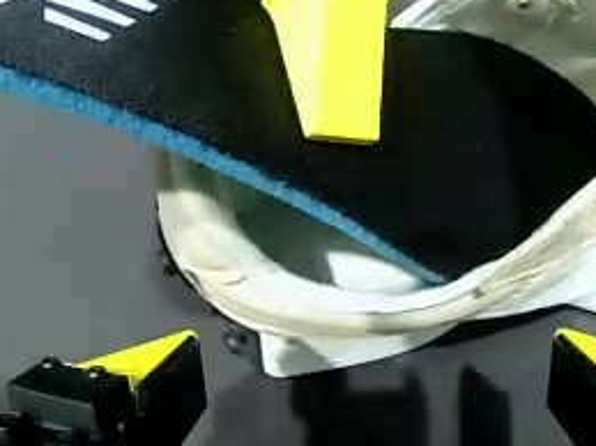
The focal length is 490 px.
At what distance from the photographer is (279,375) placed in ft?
0.683

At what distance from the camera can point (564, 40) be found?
0.141 metres

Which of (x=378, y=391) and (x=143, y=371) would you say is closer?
(x=143, y=371)

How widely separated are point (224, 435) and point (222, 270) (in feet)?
0.381

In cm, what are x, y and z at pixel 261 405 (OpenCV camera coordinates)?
(-1.8, 8.1, 20.7)

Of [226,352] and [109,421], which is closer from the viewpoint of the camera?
[109,421]

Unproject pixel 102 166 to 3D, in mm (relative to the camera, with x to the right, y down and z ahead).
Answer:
(-113, -29, 264)

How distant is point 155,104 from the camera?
79 mm

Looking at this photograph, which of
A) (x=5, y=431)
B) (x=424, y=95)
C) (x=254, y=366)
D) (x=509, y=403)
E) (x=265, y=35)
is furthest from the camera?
(x=254, y=366)

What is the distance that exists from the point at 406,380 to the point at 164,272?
0.124 meters

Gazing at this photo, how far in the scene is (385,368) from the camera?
0.661ft

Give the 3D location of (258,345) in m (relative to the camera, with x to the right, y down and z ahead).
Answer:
(-0.019, 0.055, 0.215)

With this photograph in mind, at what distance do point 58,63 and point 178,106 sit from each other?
0.023 metres

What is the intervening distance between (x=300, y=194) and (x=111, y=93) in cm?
4.0

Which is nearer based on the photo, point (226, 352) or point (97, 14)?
point (97, 14)

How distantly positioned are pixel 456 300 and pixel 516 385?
99 millimetres

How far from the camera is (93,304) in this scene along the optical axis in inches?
9.40

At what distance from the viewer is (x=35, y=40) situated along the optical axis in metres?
0.068

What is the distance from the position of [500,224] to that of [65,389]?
11.2 cm

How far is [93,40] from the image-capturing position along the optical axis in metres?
0.074

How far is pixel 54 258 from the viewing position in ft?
0.827

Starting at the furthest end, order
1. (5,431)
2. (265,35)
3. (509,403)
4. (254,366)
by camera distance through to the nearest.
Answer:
(254,366), (509,403), (265,35), (5,431)

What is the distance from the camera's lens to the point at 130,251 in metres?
0.243
